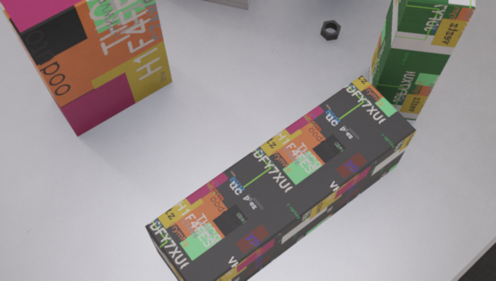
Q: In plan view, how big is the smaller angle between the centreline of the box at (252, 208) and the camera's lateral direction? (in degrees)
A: 37
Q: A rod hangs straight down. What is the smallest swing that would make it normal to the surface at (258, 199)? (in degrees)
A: 0
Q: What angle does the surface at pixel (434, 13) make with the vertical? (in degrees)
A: 0
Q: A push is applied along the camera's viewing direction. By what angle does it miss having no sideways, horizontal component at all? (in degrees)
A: 26
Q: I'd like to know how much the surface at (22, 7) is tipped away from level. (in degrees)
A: 0
